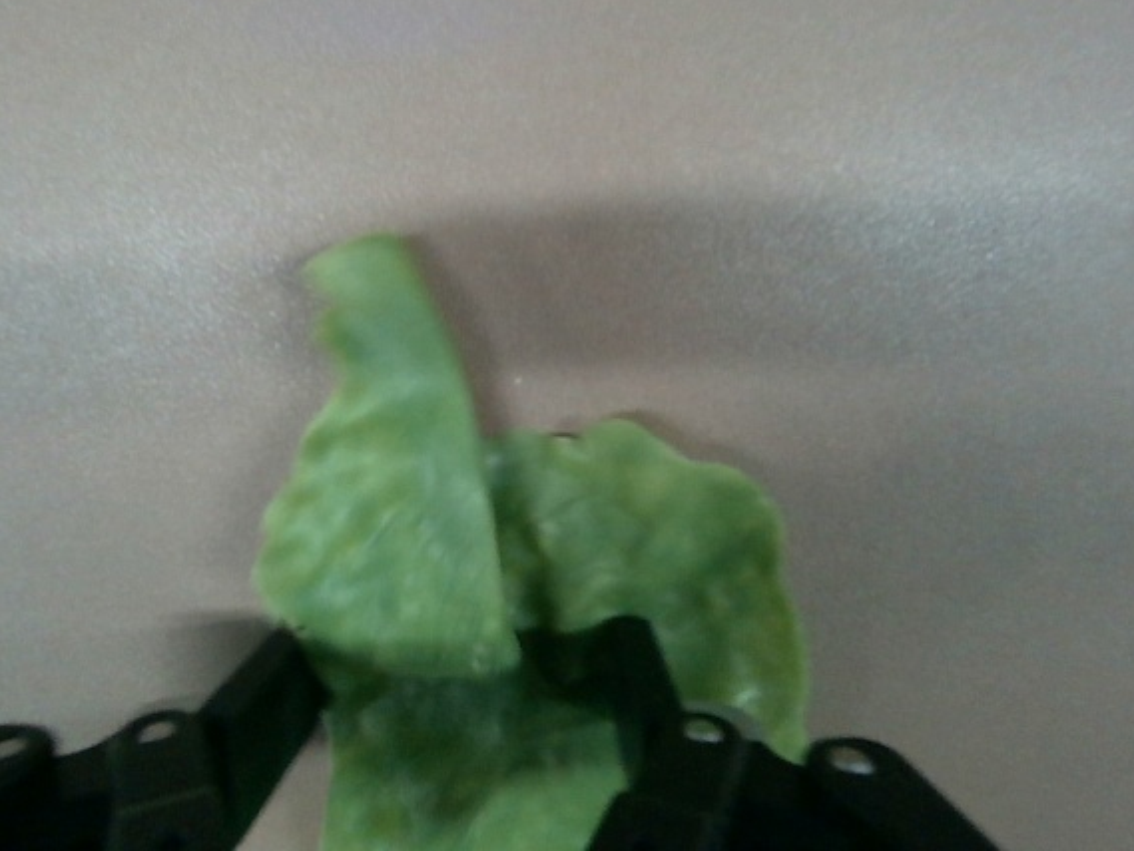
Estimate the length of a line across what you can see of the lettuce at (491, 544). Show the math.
True span ≈ 9.2 cm
Opposite edges: (266, 544), (780, 544)
Apparent span = 780 − 266 = 514 px
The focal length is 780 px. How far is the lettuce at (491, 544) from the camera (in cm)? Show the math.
Depth = focal length × true span ÷ apparent span = 780 × 9.2 ÷ 514 = 14.0 cm
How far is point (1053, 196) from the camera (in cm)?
14.2
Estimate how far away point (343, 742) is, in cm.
14.0
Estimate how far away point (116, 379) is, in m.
0.14
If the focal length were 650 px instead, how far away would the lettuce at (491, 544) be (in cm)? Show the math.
Depth = focal length × true span ÷ apparent span = 650 × 9.2 ÷ 514 = 11.6 cm
